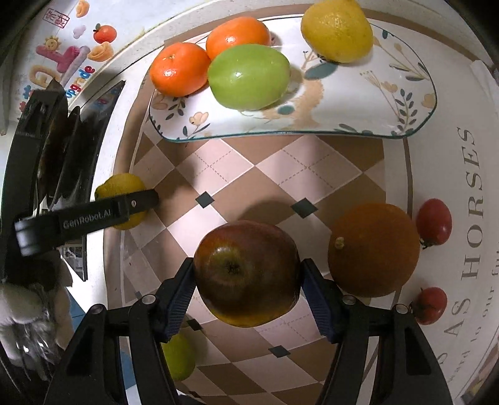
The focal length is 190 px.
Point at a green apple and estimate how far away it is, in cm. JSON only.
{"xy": [249, 76], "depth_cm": 9.9}
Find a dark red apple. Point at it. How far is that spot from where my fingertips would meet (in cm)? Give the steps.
Where the fingertips would meet: pixel (250, 264), depth: about 12.9 cm
Dark red apple: pixel (246, 280), depth: about 8.2 cm
Ahead = object depth - fingertip depth = 8.2 - 12.9 = -4.7 cm
Right of the fingertips: about -0.2 cm
Down from the fingertips: about -0.6 cm
Distance = sqrt(ahead^2 + right^2 + down^2) = sqrt((-4.7)^2 + (-0.2)^2 + (-0.6)^2) = 4.7 cm
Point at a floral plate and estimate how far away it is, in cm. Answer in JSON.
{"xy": [358, 109], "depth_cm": 11.4}
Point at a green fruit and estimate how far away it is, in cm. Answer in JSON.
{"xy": [179, 358], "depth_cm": 11.9}
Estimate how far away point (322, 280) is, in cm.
8.4
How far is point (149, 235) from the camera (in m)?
0.180
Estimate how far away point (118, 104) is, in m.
0.252
